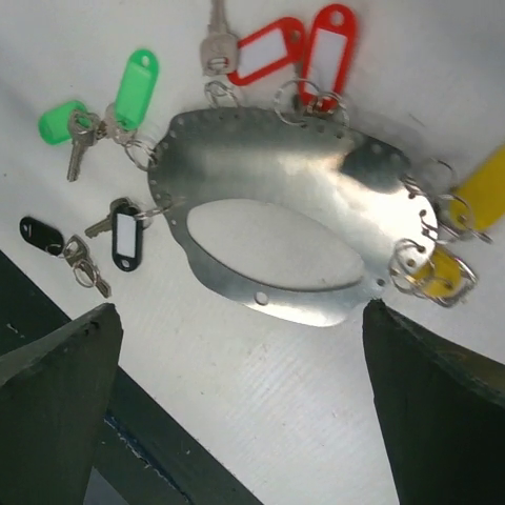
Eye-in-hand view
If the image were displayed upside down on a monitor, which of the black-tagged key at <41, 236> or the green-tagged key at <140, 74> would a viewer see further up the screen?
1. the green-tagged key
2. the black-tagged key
2.
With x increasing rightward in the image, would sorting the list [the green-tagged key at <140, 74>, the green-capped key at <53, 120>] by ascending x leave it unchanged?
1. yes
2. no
2.
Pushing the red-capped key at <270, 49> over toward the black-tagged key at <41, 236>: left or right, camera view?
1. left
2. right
1.
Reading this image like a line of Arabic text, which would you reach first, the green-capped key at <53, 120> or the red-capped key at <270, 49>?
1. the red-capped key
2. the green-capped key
1.
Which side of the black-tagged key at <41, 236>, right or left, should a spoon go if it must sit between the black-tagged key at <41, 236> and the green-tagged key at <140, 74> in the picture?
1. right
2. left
1.
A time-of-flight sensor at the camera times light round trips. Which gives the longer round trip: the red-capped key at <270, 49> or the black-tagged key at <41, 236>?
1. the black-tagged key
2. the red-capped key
1.
